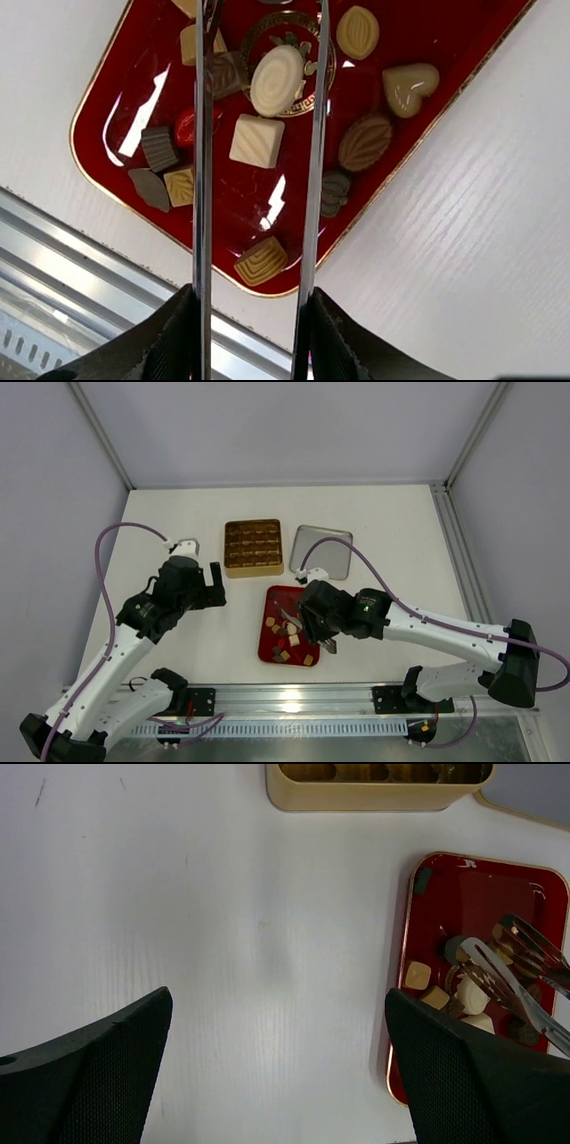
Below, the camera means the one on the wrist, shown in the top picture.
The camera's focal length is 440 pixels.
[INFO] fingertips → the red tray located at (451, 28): 18 centimeters.
